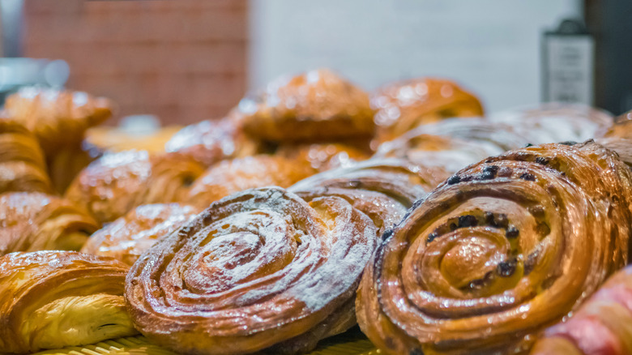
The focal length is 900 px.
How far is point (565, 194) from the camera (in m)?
0.42
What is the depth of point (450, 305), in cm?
41.2
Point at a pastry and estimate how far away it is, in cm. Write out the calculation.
Pixel: (309, 110)
Endpoints: (241, 112), (370, 109)
Size in pixels = sqrt((370 - 241)**2 + (112 - 109)**2) = 129 px
Physical size ~ 10.5 cm
Distance from the camera = focal length * physical size / size in pixels = 900 * 10.5 / 129 = 73.3 cm
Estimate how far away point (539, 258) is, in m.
0.41
